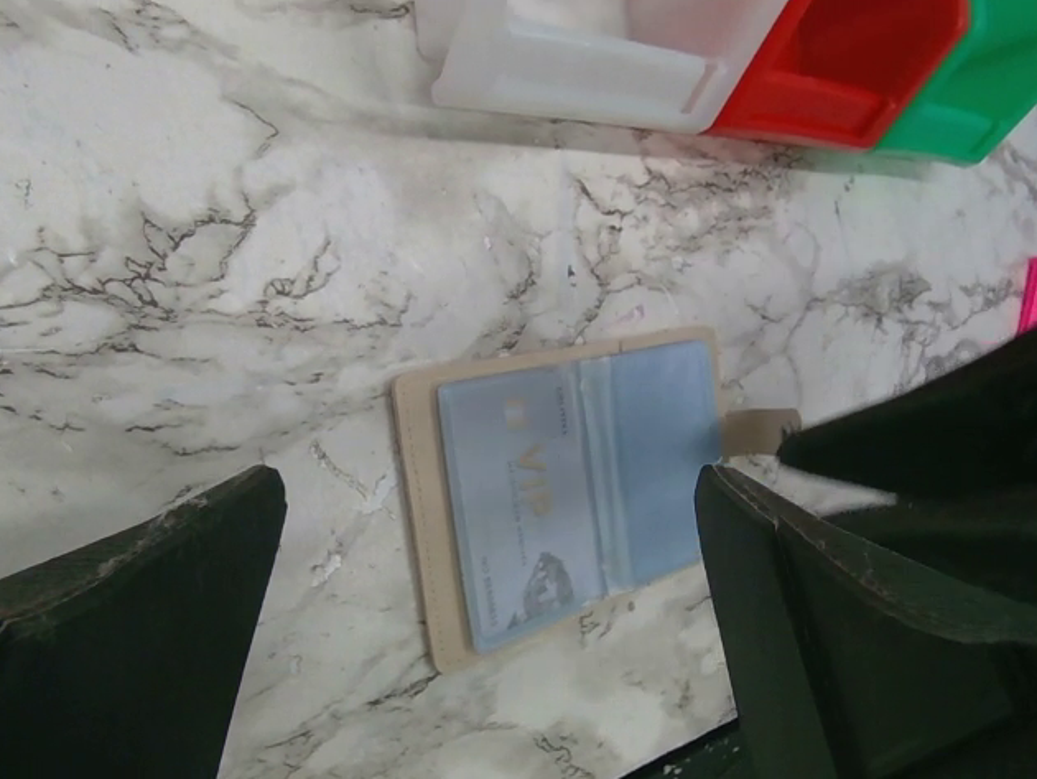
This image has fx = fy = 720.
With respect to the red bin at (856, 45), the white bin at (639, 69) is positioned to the left in the frame.
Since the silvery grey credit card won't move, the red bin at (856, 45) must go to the left in the image to meet it.
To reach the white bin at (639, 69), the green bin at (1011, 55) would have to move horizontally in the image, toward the left.
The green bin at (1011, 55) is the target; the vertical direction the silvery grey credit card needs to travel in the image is up.
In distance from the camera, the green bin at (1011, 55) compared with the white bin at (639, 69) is farther.
